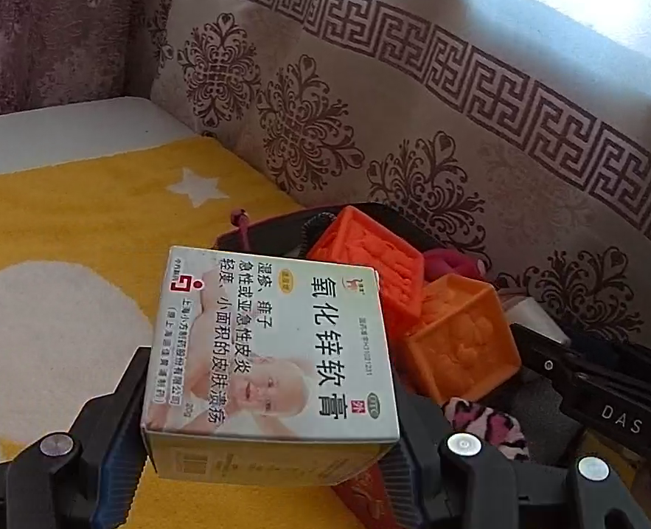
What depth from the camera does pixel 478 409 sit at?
18.7 cm

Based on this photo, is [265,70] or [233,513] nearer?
[233,513]

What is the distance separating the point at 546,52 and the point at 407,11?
0.418ft

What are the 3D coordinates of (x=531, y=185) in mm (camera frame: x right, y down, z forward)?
(145, -52, 290)

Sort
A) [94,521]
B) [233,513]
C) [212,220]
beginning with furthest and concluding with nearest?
[212,220] > [233,513] > [94,521]

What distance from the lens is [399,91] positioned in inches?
14.04

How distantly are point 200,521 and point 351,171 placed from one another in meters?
0.33

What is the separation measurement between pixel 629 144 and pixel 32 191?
1.546 ft

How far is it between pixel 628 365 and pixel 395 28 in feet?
0.99

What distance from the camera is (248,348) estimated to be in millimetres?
89

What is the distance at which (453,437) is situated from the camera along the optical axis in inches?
3.26

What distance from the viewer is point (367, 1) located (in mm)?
323

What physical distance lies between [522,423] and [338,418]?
18.7 cm

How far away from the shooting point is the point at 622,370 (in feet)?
0.72

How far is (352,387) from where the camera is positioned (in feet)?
0.30

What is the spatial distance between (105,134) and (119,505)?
486 mm

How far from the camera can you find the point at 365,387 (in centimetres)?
9.1

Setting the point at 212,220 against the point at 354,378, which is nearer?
the point at 354,378

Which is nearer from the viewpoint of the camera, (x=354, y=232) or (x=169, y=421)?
(x=169, y=421)

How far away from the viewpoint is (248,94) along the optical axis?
48.2cm

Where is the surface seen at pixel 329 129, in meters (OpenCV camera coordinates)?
(0.006, -0.122, 0.401)

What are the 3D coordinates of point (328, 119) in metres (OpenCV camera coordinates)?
(0.005, -0.130, 0.396)

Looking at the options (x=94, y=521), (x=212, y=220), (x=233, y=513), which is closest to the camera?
(x=94, y=521)
